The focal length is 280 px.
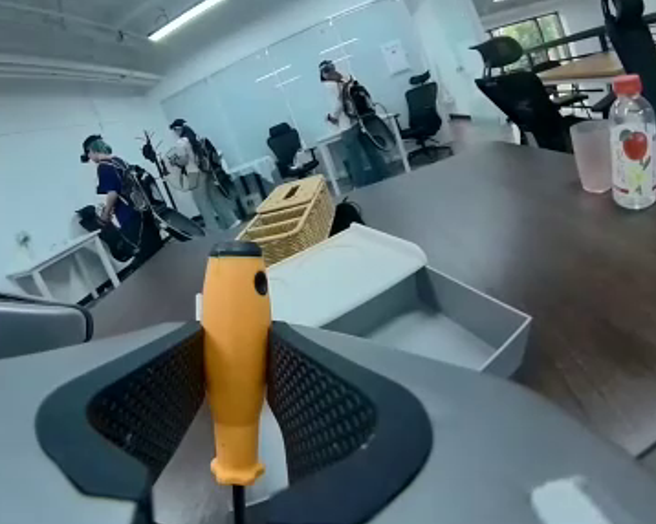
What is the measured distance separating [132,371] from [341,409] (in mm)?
53

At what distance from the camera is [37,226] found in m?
1.739

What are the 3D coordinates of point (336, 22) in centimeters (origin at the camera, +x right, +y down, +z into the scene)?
(32.8, -316.0, 295.5)

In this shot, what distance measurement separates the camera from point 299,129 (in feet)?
11.937

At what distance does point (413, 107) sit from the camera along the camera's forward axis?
3.316m

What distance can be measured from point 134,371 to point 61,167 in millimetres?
3536

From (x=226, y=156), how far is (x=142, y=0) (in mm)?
2620

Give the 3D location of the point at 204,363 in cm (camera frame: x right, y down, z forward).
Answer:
(-4.6, 4.2, 10.3)

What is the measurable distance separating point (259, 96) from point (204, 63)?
3.471 feet

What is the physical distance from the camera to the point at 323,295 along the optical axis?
289 mm

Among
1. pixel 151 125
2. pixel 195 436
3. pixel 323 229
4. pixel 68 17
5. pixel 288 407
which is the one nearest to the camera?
pixel 288 407

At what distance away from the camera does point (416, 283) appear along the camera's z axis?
0.311 m

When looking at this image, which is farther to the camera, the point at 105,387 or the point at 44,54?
the point at 44,54

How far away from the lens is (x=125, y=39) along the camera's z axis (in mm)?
2103

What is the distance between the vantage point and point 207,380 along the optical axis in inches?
4.08

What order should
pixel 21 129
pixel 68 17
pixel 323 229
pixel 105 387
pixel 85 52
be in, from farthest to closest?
pixel 85 52
pixel 21 129
pixel 68 17
pixel 323 229
pixel 105 387

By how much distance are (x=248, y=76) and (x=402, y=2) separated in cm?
245.3

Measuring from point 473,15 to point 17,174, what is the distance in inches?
235.67

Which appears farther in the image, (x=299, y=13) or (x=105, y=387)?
(x=299, y=13)

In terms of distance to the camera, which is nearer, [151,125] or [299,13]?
[299,13]

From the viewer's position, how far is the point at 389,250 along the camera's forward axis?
32.3 cm

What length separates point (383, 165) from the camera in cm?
303.5

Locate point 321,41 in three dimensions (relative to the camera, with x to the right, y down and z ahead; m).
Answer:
(0.094, -2.951, 3.074)
